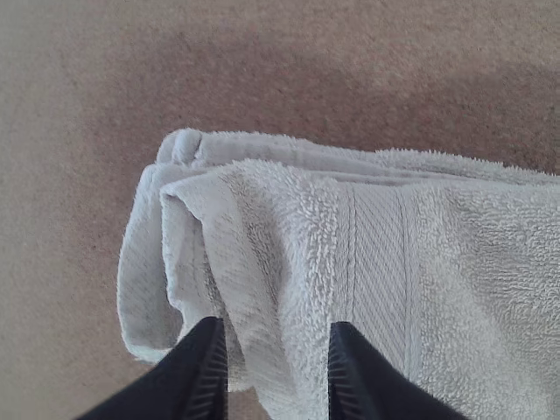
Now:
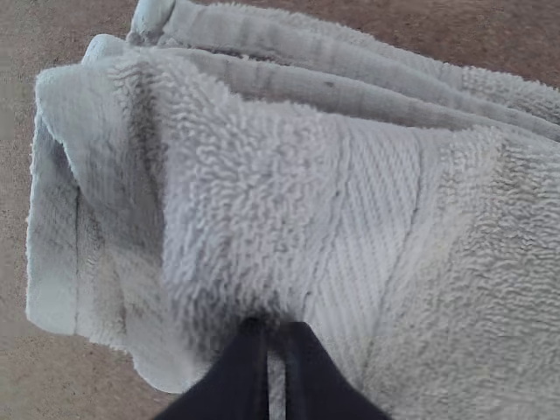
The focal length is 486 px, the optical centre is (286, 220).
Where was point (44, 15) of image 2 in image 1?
[84, 92]
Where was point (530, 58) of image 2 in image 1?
[427, 125]
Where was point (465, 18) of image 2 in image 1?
[380, 100]
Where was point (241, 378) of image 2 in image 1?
on the gripper
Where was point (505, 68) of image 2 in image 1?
[407, 135]
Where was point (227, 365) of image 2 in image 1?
on the gripper
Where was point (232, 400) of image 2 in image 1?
on the gripper
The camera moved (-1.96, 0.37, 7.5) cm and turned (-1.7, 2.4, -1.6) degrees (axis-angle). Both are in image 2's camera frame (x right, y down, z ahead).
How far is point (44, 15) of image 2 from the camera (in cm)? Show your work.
In image 1: (84, 92)
Lens distortion: too large to triangulate
Depth ≈ 15.9 cm
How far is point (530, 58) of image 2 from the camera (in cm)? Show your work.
In image 1: (427, 125)
Lens distortion: too large to triangulate
Depth ≈ 11.6 cm
